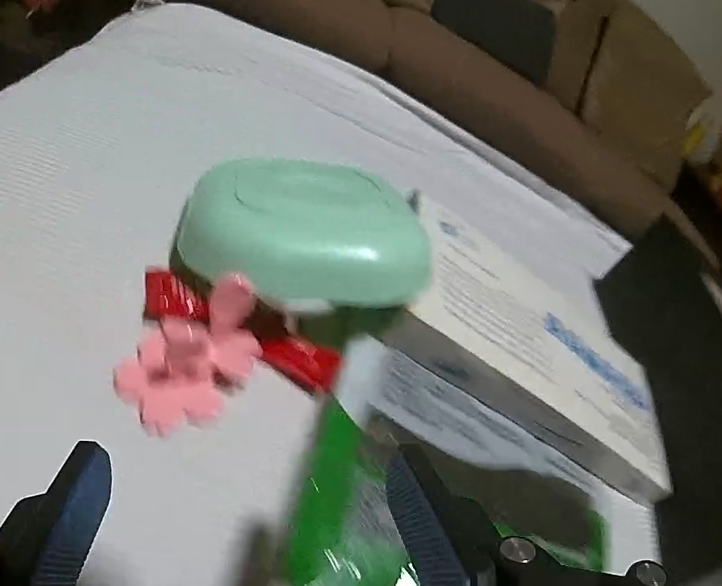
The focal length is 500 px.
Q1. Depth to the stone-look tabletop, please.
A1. The camera can't see the stone-look tabletop from here.

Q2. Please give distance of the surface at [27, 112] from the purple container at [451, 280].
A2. I can't answer that: there isn't a purple container in the photo.

